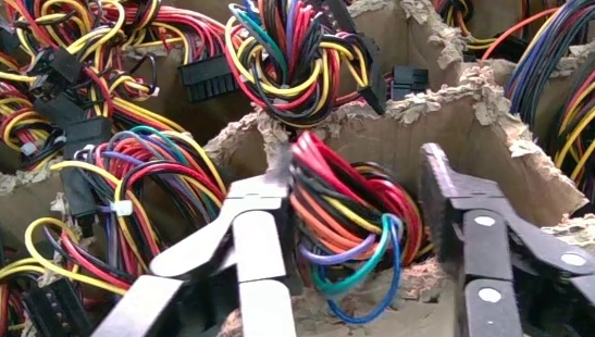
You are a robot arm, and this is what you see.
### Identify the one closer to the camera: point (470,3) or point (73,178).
Point (73,178)

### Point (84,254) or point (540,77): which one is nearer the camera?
Point (84,254)

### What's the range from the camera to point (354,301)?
15.1 centimetres

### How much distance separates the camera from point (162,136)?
17.8 centimetres

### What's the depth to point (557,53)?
20.0 centimetres

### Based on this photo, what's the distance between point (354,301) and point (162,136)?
9.1 centimetres

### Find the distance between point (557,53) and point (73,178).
20.1 centimetres

